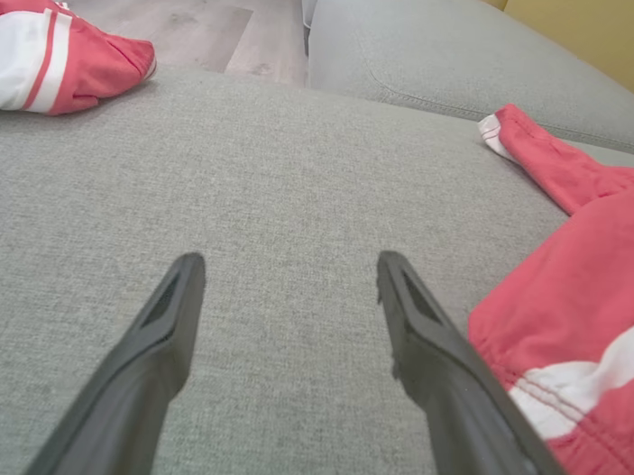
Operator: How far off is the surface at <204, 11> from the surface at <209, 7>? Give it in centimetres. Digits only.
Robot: 9.1
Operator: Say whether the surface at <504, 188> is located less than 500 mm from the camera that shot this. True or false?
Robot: true
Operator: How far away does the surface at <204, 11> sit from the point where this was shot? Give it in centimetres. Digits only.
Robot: 195.9
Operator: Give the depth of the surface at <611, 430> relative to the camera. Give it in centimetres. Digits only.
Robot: 11.2
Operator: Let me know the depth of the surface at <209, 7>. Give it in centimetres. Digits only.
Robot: 203.1
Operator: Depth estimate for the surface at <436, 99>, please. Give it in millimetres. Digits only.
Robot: 588
